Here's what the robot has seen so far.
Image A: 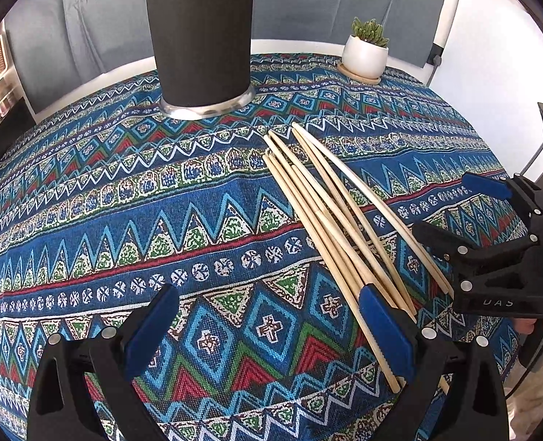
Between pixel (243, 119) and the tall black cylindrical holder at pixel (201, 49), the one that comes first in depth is the tall black cylindrical holder at pixel (201, 49).
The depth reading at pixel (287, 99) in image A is 23.6 centimetres.
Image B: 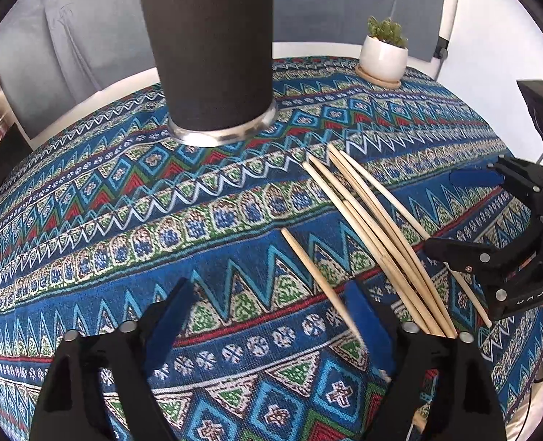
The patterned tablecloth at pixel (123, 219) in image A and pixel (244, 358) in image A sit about 12.7 centimetres from each other.
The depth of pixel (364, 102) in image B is 22.4 centimetres.
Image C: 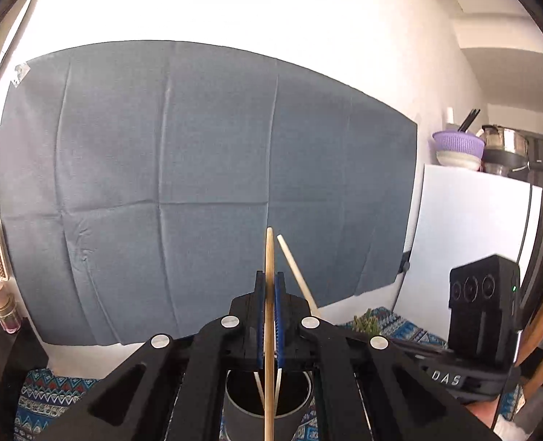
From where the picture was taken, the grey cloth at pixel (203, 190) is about 37.5 centimetres away.
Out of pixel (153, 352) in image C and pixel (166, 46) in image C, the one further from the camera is pixel (166, 46) in image C.
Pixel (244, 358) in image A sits 10.3 centimetres from the camera.
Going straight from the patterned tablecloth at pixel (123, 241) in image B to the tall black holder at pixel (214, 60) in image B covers 14.4 centimetres.
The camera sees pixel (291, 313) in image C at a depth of 8.8 centimetres.
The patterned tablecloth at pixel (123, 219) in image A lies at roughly 14.0 centimetres from the camera.
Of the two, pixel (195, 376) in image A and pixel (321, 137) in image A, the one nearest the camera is pixel (195, 376) in image A.
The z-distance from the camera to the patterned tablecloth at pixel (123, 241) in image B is 13.3 centimetres.
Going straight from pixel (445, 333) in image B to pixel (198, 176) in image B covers 20.8 centimetres.
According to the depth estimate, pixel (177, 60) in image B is 12.2 centimetres from the camera.
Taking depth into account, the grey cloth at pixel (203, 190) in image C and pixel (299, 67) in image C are 32.9 centimetres apart.
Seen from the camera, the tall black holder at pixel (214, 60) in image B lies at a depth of 12.5 centimetres.
